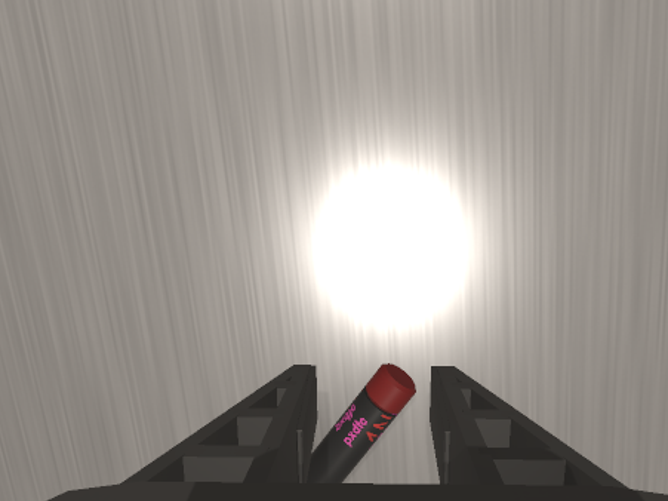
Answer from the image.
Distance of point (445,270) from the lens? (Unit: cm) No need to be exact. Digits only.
17
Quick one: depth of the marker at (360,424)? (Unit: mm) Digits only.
167
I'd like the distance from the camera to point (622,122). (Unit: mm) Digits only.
152
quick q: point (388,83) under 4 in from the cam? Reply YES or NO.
NO.
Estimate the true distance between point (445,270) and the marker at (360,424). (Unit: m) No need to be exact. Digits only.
0.05
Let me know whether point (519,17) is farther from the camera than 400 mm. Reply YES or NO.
NO.
